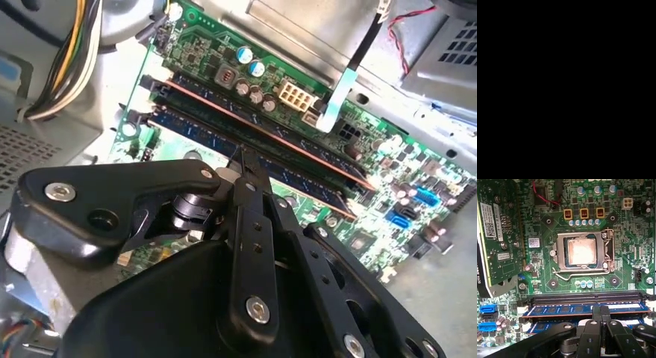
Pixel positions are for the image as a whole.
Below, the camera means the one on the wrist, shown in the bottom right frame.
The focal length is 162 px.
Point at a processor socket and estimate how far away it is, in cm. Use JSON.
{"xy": [582, 252], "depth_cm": 19.0}
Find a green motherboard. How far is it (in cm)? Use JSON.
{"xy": [627, 232], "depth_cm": 19.1}
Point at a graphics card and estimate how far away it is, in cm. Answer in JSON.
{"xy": [497, 228], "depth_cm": 13.8}
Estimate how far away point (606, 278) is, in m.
0.198
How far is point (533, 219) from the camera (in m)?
0.190
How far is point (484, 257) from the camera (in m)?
0.124
